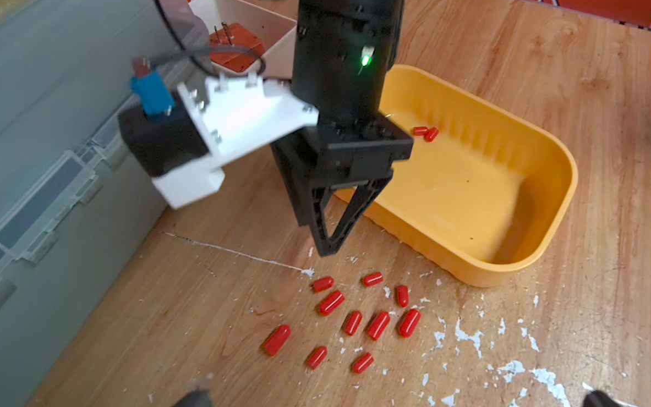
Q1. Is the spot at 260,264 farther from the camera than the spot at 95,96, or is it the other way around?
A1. I'd go with the spot at 260,264.

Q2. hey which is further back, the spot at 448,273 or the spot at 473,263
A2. The spot at 448,273 is further away.

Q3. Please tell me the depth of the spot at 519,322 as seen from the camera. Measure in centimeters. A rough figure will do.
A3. Approximately 31 cm.

